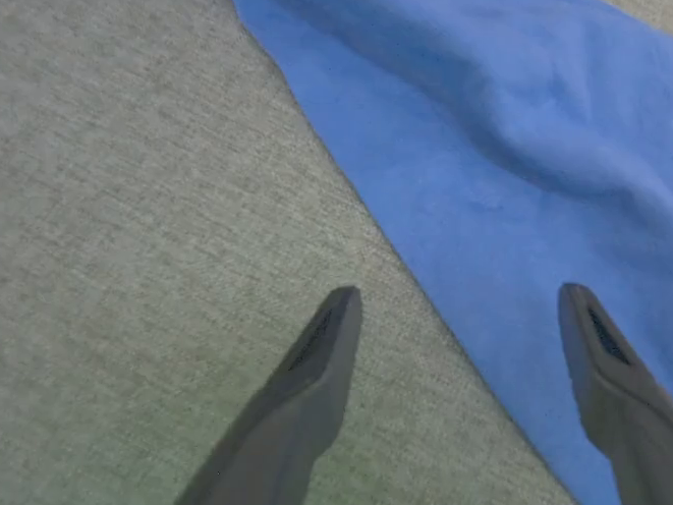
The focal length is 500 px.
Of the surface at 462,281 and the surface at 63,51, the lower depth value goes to the surface at 462,281.
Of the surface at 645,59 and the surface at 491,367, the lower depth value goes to the surface at 491,367.
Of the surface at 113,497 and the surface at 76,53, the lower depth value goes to the surface at 113,497.
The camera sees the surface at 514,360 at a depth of 11.1cm.
